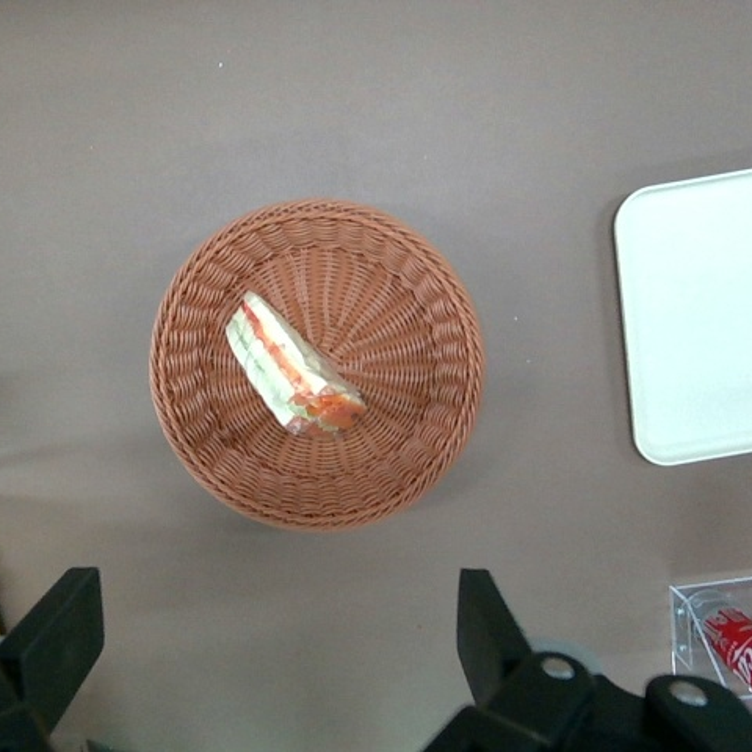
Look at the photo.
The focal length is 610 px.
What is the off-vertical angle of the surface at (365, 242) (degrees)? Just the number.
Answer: 32
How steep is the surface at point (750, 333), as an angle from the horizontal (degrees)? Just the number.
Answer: 1
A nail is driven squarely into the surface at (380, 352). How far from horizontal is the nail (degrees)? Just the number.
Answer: 89
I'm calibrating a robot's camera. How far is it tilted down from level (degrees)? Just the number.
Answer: 81
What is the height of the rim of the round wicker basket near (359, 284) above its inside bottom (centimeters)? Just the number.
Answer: 4
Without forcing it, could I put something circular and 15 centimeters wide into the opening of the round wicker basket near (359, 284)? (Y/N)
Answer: Y
